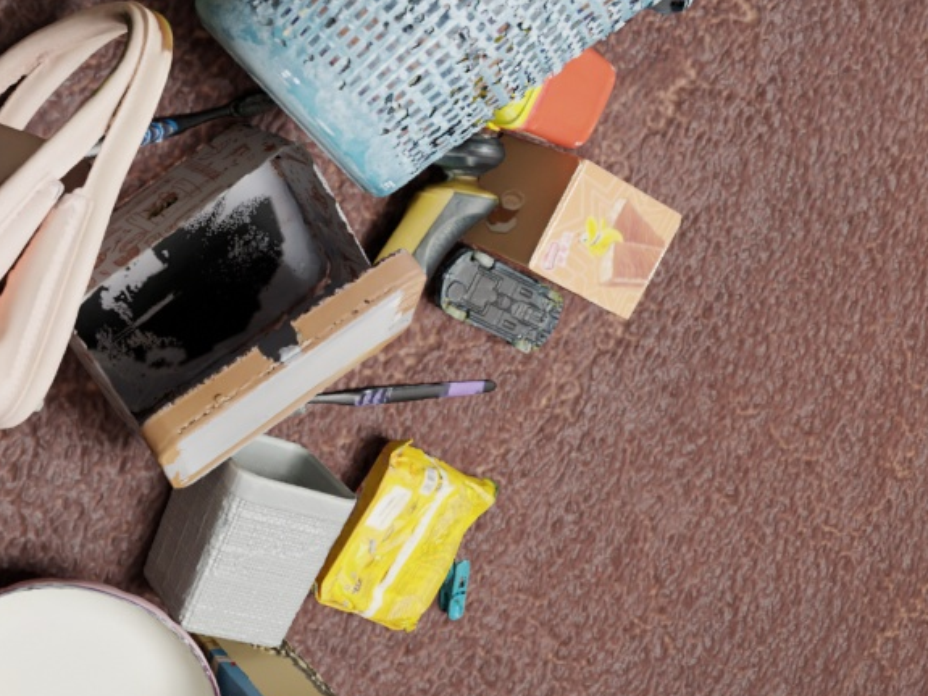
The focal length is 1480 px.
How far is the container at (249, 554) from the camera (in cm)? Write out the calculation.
Edge pixels: (292, 441), (191, 633)
Real size ≈ 13.8 cm
Apparent size = sqrt((292 - 191)^2 + (633 - 441)^2) = 217 px
Distance = focal length * real size / apparent size = 1480 * 13.8 / 217 = 94.1 cm
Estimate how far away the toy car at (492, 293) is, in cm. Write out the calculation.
Edge pixels: (439, 271), (555, 329)
Real size ≈ 8.8 cm
Apparent size = sqrt((555 - 439)^2 + (329 - 271)^2) = 130 px
Distance = focal length * real size / apparent size = 1480 * 8.8 / 130 = 100.2 cm
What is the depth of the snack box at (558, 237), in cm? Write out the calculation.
Edge pixels: (479, 179), (658, 265)
Real size ≈ 13.1 cm
Apparent size = sqrt((658 - 479)^2 + (265 - 179)^2) = 199 px
Distance = focal length * real size / apparent size = 1480 * 13.1 / 199 = 97.4 cm
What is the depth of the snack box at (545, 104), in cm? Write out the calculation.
Edge pixels: (488, 128), (599, 52)
Real size ≈ 8.4 cm
Apparent size = sqrt((599 - 488)^2 + (128 - 52)^2) = 135 px
Distance = focal length * real size / apparent size = 1480 * 8.4 / 135 = 92.1 cm
